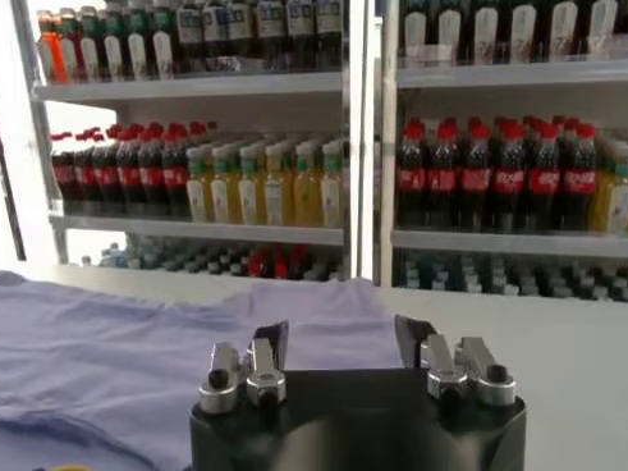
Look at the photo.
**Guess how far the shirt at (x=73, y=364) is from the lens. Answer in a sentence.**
The shirt at (x=73, y=364) has a depth from the camera of 366 millimeters.

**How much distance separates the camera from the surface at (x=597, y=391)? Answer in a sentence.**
Looking through the camera, the surface at (x=597, y=391) is about 301 millimeters away.

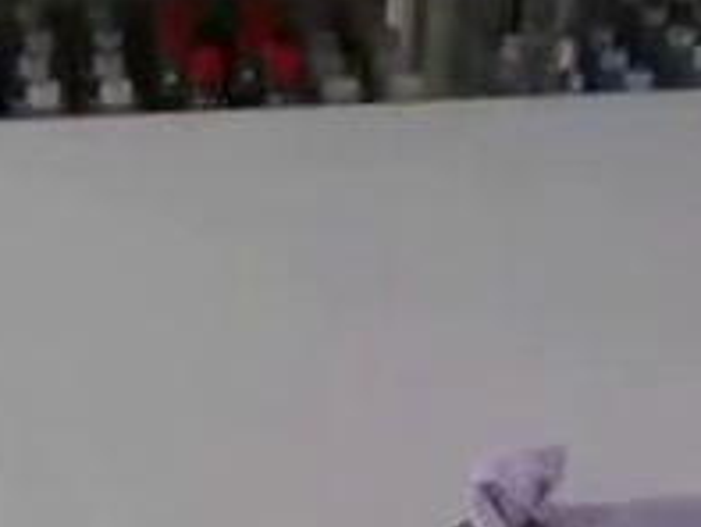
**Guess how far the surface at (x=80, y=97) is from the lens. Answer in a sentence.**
The surface at (x=80, y=97) has a depth from the camera of 1162 millimeters.

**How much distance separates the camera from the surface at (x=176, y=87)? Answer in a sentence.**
Looking through the camera, the surface at (x=176, y=87) is about 1166 millimeters away.

